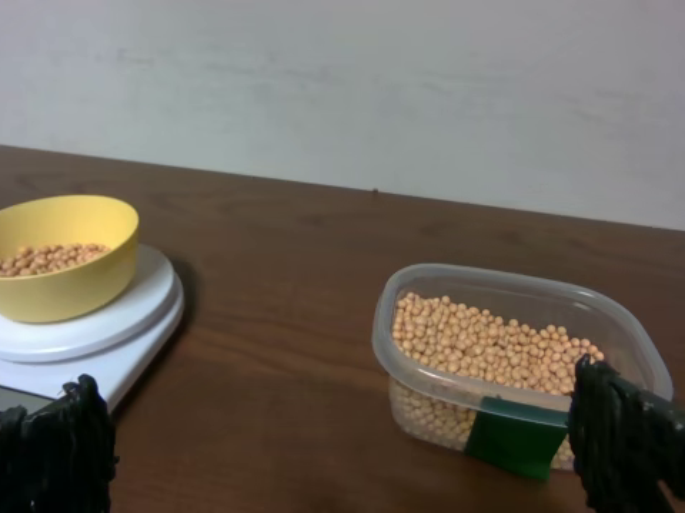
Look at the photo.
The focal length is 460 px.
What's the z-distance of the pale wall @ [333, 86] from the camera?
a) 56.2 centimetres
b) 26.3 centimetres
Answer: a
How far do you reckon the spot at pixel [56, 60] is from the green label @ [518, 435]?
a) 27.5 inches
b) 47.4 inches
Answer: a
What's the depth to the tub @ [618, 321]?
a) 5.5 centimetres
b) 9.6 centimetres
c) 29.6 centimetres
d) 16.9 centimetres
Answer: c
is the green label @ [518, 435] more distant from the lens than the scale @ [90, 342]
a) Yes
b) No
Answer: b
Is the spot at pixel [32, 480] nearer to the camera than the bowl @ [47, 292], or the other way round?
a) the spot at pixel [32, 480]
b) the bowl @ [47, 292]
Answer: a
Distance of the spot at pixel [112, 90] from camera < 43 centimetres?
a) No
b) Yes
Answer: a
